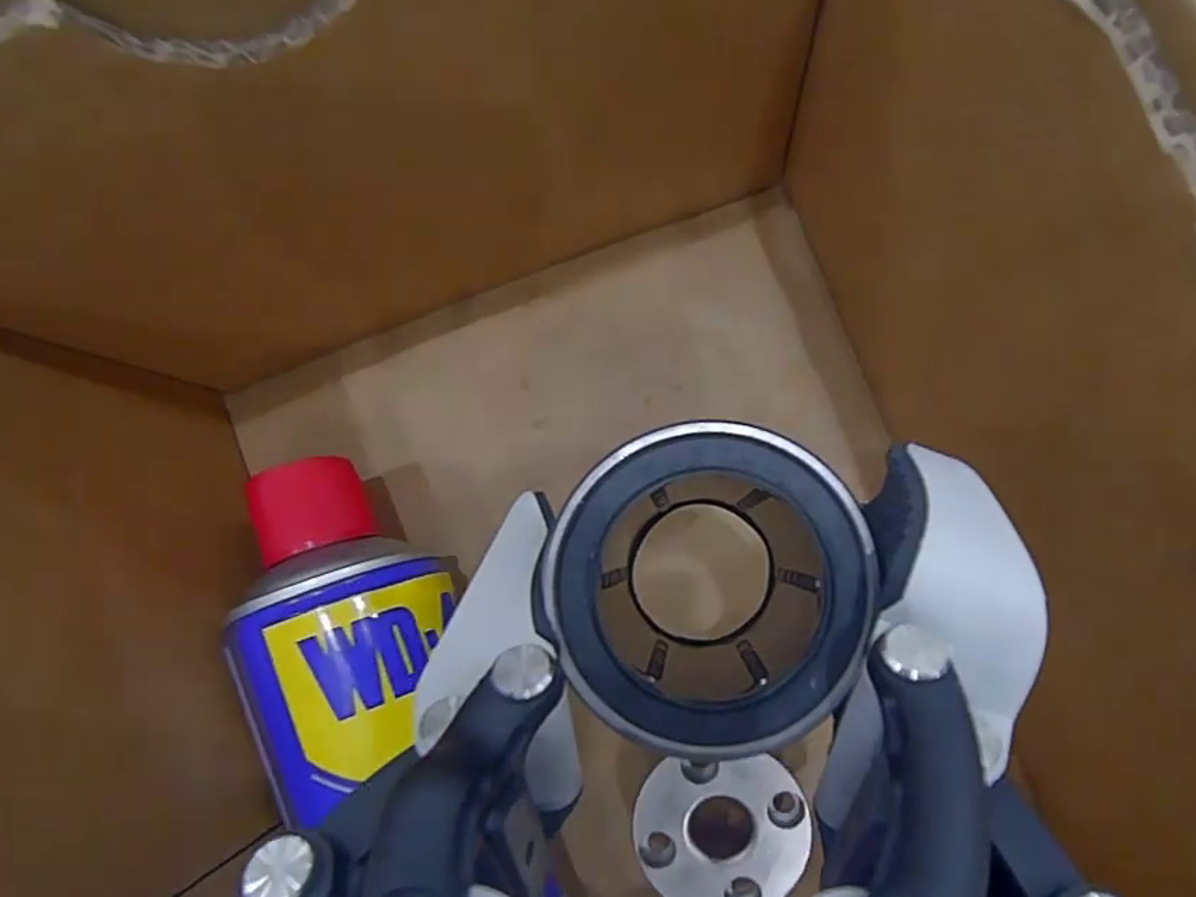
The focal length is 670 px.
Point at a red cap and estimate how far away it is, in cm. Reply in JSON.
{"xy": [307, 504], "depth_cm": 19.1}
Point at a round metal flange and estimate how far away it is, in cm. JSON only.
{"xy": [712, 843], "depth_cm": 21.0}
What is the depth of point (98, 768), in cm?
14.3
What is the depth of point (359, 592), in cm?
17.9
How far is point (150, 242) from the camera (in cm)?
14.5
